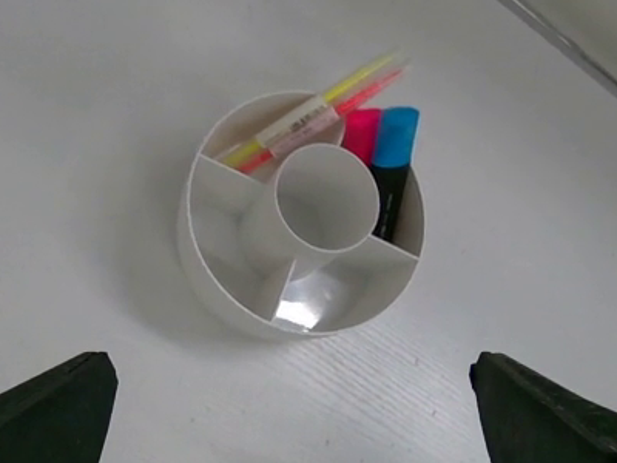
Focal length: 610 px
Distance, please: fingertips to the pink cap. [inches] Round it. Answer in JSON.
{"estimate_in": 10}
